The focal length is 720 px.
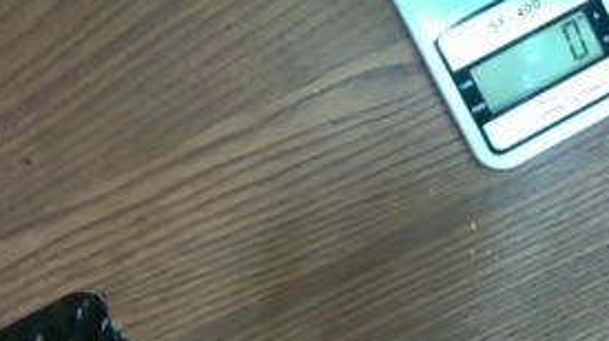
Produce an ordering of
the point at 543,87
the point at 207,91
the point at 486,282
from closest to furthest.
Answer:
1. the point at 543,87
2. the point at 486,282
3. the point at 207,91

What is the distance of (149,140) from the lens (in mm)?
325

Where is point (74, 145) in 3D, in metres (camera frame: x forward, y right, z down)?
(0.331, -0.094, -0.012)

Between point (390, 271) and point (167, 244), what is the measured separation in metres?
0.094

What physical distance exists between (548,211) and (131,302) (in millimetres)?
176

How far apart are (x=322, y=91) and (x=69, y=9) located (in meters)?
0.115

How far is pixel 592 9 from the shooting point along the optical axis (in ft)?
0.872

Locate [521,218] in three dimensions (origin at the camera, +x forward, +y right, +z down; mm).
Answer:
(293, 90, 21)

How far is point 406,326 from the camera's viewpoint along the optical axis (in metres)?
0.304

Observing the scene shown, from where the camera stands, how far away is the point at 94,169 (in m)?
0.330

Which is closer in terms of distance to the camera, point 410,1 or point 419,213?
point 410,1

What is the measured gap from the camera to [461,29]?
276 millimetres

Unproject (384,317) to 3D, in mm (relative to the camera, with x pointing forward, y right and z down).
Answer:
(306, 34, 60)

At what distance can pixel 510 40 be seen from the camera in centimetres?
27.3

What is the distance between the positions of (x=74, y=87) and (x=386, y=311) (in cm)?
16.2

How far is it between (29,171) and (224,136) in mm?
83

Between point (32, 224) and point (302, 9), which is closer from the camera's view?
point (302, 9)

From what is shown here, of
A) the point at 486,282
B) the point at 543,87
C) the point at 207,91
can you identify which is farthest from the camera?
the point at 207,91

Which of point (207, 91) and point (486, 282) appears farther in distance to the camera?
point (207, 91)

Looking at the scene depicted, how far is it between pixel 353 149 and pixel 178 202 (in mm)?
76

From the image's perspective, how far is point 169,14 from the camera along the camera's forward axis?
32.2 cm

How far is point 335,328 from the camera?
0.310 metres

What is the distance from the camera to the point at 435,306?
0.301 metres
